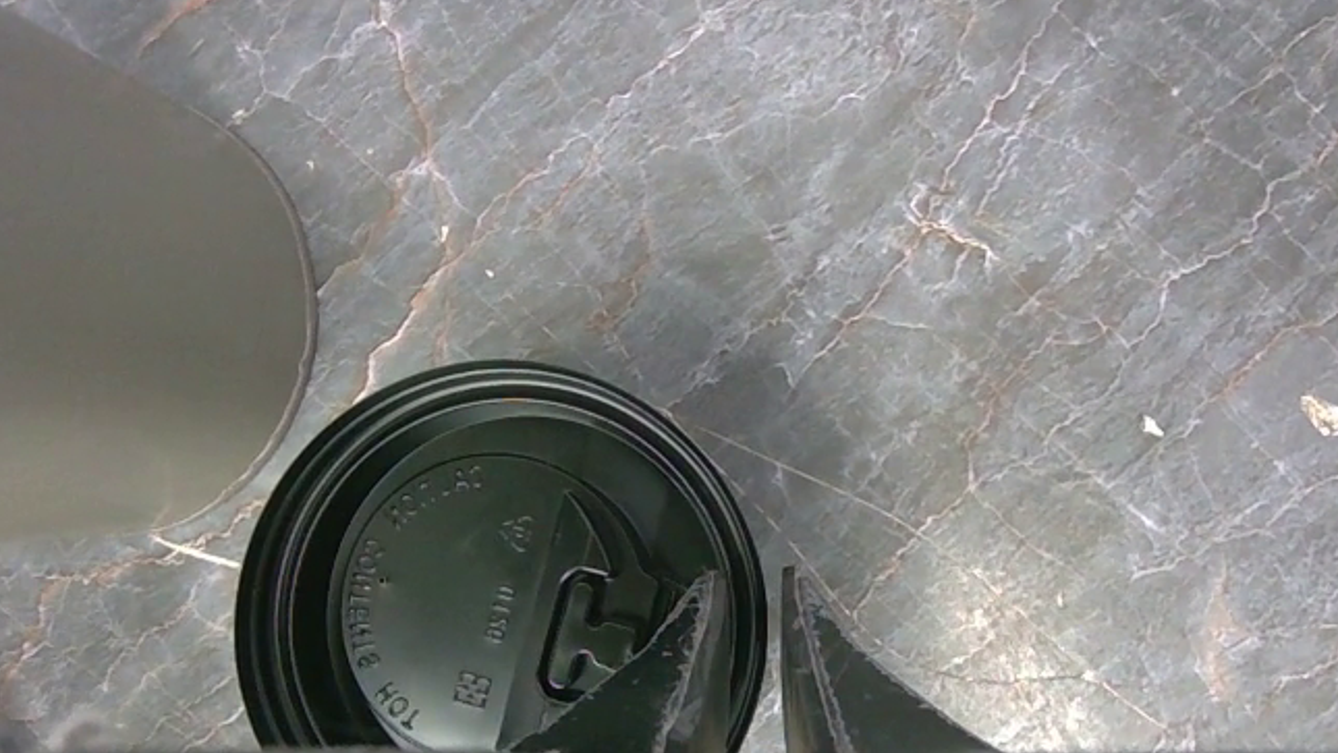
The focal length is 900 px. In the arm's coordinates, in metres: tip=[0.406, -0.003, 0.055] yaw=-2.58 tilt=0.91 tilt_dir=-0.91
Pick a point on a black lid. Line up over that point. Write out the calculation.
Black lid: pixel (500, 513)
Going straight down, the gripper lands at: (762, 589)
Offset right in the image: about -0.047 m
Offset up in the image: about 0.013 m
Image right, in the arm's axes = (cos(yaw), sin(yaw)) = (cos(-2.58), sin(-2.58)) = (-0.846, -0.533)
Image up, in the arm's axes = (-sin(yaw), cos(yaw)) = (0.533, -0.846)
Move = offset right * image right + offset up * image up = -0.047 * (-0.846, -0.533) + 0.013 * (0.533, -0.846) = (0.047, 0.014) m
Goal = tip + move = (0.406, -0.003) + (0.047, 0.014) = (0.453, 0.011) m
Length of the move = sqrt(0.047^2 + 0.014^2) = 0.049 m
Lined up before the move (within 0.02 m)? 0.049 >= 0.02, so no
